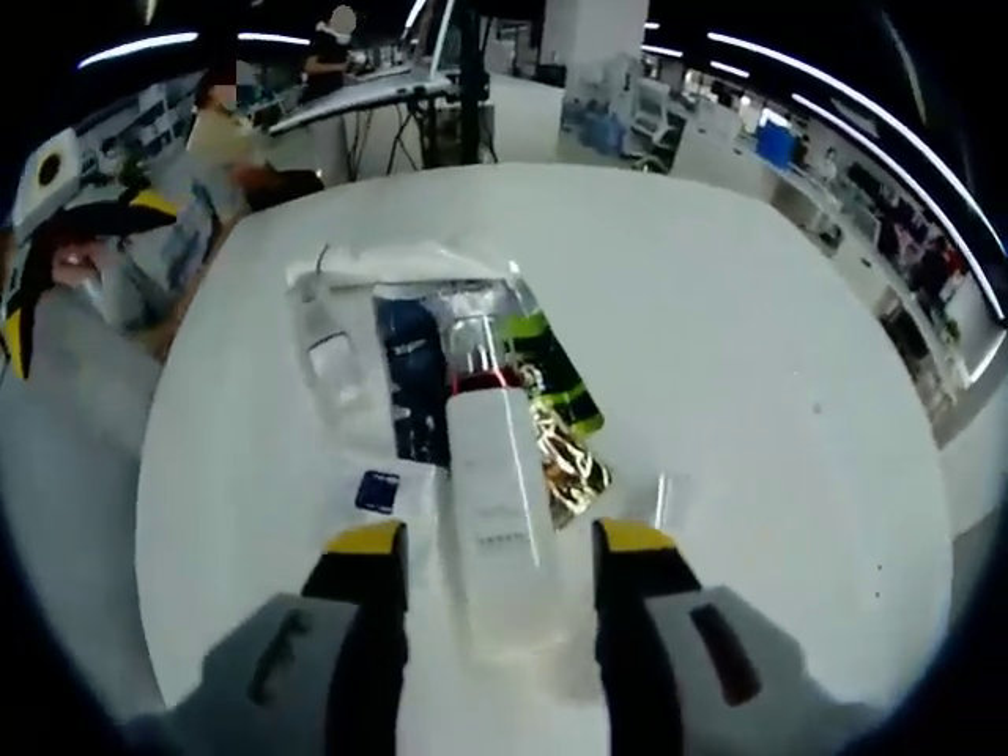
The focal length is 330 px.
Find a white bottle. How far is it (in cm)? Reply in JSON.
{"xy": [509, 567], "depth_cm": 10.8}
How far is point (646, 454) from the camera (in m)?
0.179
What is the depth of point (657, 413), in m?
0.196
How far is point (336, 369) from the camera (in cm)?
17.5
